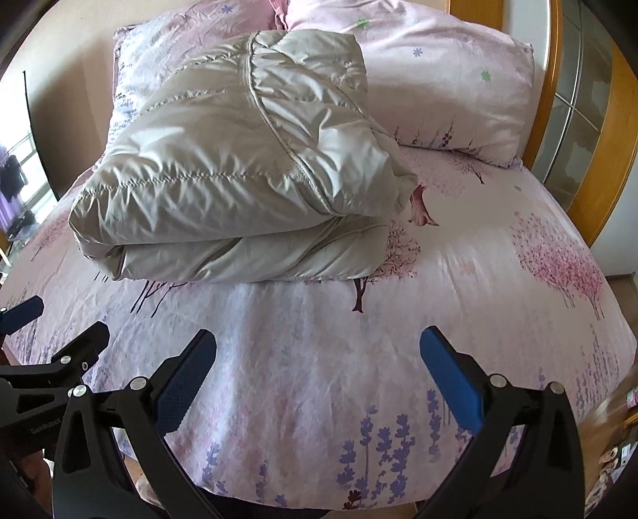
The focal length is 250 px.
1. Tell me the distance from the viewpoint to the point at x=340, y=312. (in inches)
7.2 inches
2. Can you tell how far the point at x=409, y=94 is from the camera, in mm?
335 millimeters
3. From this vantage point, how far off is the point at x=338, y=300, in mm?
191 millimeters
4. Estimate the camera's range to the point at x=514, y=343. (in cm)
15.5 centimeters
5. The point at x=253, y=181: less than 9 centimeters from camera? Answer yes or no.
no
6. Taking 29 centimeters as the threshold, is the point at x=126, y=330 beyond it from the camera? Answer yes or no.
no
